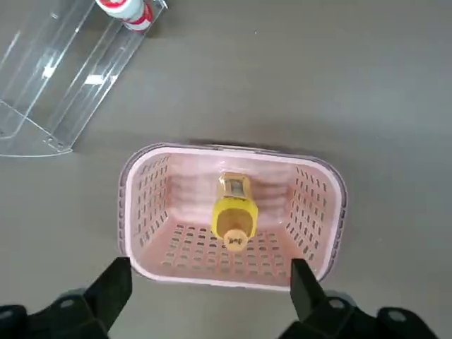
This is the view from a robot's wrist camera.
Operator: quick check: the pink basket or the yellow drink closer to cam? Answer in a sentence.
Robot: Comparing the pink basket with the yellow drink, the nearer to the camera is the yellow drink.
Operator: Teleop here, how wide is the pink basket so I can set the jaws (centimetres)? Answer in a sentence.
Robot: From the image, the width of the pink basket is estimated at 20.1 cm.
Operator: What's the biggest dimension of the pink basket (centimetres)? Answer in a sentence.
Robot: The physical length of the pink basket comes to roughly 30.1 cm.
